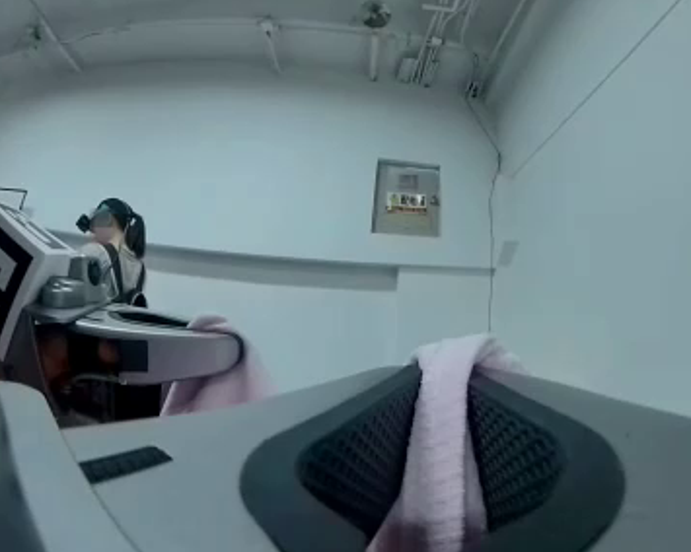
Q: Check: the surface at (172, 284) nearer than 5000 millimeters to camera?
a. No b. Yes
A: b.
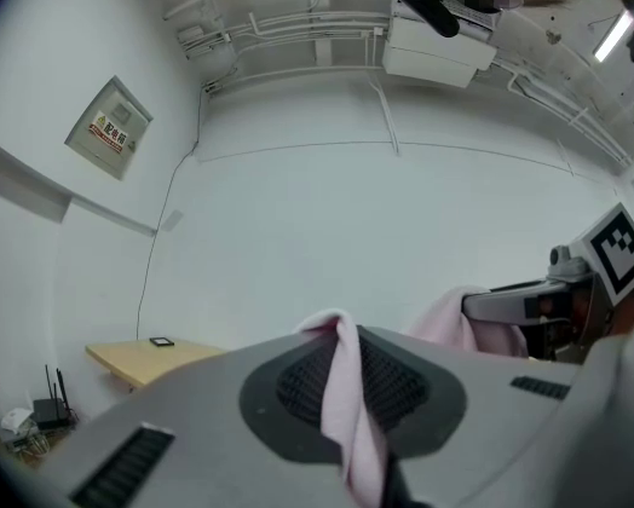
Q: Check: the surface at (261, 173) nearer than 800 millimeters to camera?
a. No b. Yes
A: a.
